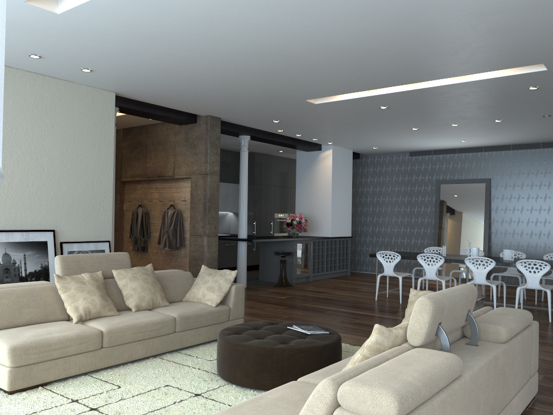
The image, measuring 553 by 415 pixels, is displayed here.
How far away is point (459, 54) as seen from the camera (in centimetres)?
505

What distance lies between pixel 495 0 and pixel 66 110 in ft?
16.2

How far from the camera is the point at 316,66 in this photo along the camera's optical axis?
5.52 m

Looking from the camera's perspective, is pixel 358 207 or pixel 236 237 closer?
pixel 236 237

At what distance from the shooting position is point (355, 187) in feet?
42.7

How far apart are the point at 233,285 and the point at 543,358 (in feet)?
10.5

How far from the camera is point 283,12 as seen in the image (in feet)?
13.5

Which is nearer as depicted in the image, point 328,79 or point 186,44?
point 186,44

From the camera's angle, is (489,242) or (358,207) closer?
(489,242)

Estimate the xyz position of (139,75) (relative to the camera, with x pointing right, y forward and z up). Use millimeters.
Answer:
(-1628, 6011, 1570)

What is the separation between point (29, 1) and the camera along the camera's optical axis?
4.03 meters

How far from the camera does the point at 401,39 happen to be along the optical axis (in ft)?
15.3

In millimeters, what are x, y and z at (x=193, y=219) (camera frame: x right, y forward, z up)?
(-1393, 8430, -200)

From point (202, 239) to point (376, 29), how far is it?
4853mm

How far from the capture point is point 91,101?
6.57 m

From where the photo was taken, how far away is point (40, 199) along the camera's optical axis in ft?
19.8

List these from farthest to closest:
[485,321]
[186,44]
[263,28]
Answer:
[186,44] > [263,28] > [485,321]

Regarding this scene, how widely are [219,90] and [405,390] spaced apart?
213 inches

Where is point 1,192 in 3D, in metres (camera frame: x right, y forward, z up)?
(-3.09, 5.68, 0.17)

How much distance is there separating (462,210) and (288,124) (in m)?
4.82

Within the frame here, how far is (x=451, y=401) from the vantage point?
2.25 meters

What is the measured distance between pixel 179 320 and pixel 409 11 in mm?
3418

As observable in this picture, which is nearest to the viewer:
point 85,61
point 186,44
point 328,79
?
point 186,44
